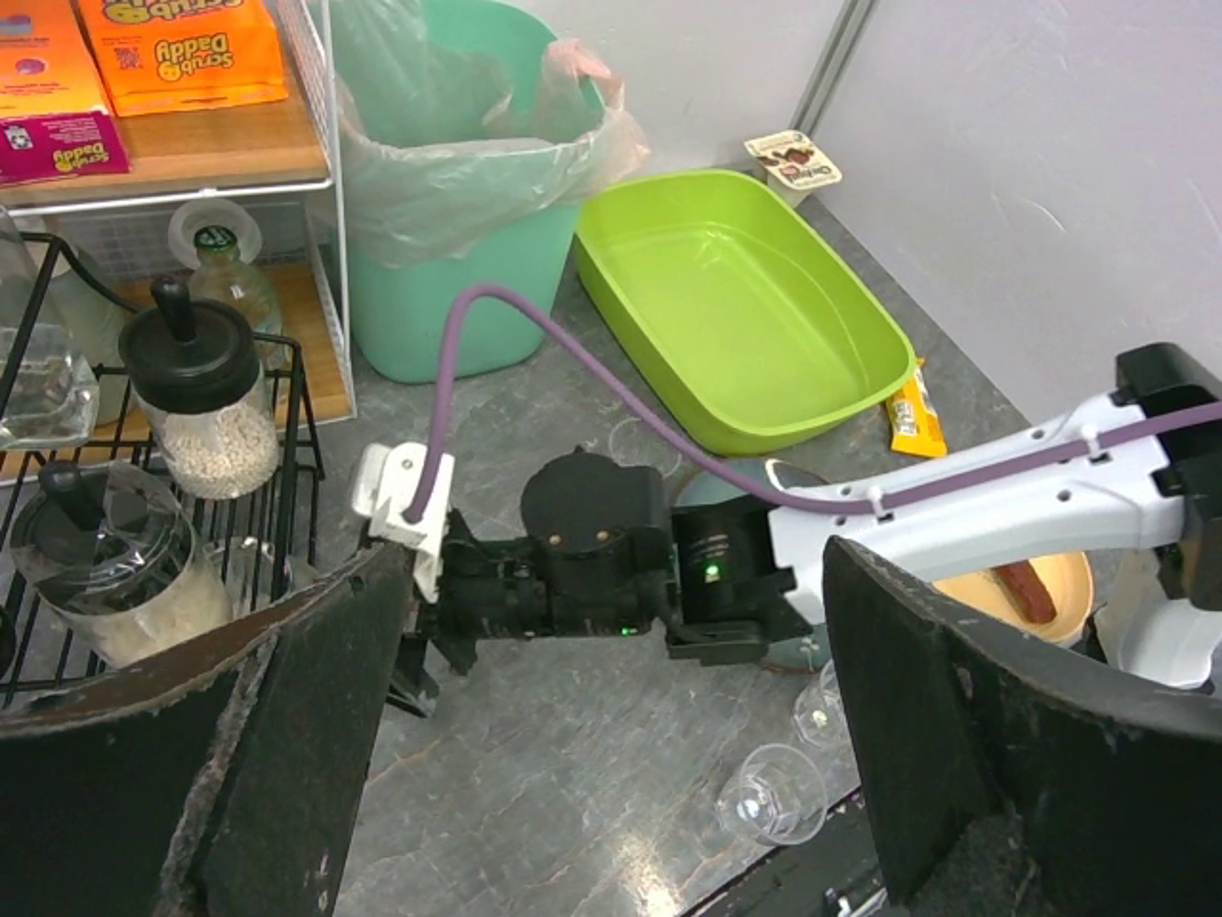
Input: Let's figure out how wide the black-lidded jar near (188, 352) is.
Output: 6.1 centimetres
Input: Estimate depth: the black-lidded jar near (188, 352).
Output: 37.3 centimetres
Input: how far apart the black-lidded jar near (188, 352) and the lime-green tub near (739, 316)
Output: 61.4 centimetres
